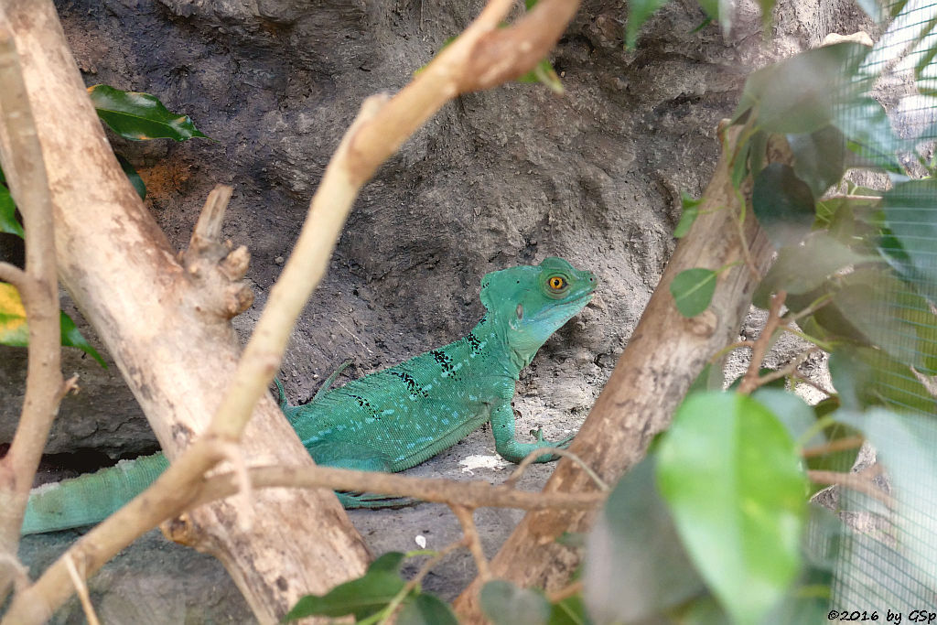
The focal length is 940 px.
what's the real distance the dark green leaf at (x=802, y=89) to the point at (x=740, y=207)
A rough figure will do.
~8 centimetres
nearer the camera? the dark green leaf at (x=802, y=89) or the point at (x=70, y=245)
The dark green leaf at (x=802, y=89)
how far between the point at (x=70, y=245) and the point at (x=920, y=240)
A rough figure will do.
~48 centimetres
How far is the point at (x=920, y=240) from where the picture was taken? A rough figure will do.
~49 centimetres
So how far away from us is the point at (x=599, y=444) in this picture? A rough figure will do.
~53 centimetres
